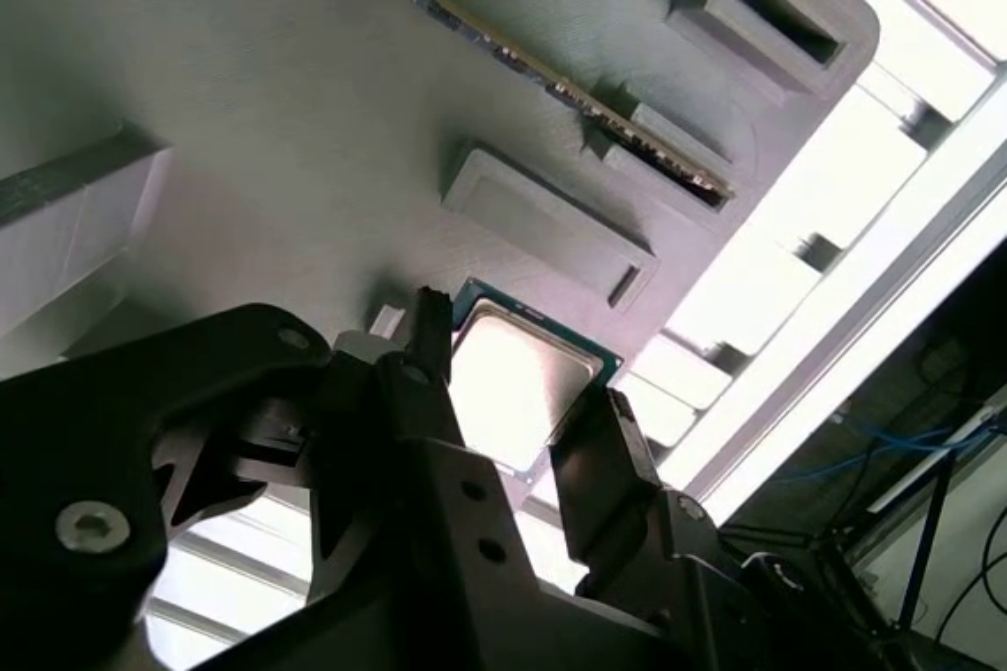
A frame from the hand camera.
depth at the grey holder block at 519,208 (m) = 0.18
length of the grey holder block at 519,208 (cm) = 6
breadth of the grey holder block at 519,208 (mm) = 17
